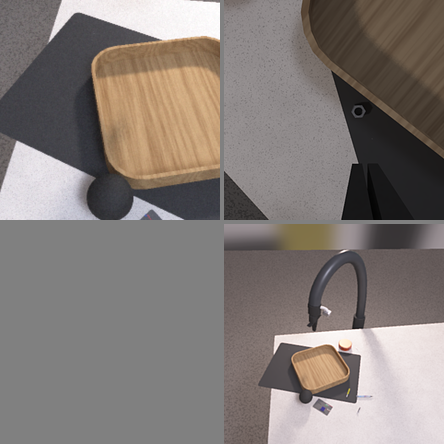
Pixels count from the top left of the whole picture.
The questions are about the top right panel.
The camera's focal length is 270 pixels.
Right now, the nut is one hundred forty-two millimetres from the gripper tips.
